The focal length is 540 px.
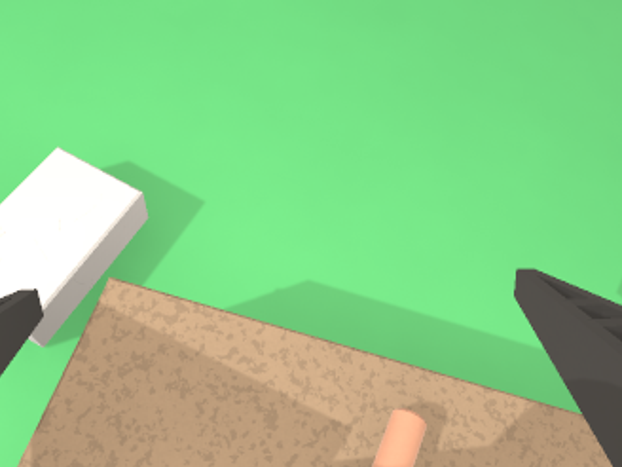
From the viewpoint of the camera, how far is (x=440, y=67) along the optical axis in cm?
24.8

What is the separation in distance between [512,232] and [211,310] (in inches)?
5.33

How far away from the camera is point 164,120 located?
0.210m

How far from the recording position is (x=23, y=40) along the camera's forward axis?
21.7 cm

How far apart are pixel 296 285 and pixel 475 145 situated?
0.341ft

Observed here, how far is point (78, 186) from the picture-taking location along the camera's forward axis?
0.170 meters

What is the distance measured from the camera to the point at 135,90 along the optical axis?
21.4 cm

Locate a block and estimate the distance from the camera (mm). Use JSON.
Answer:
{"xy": [46, 240], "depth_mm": 161}

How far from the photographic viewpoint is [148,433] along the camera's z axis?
0.111 m

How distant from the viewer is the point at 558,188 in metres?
0.225

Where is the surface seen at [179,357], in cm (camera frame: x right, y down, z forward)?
(-2.9, 2.8, 11.9)

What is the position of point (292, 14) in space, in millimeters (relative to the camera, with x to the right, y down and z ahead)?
(-8, -102, 249)

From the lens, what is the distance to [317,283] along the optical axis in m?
0.187
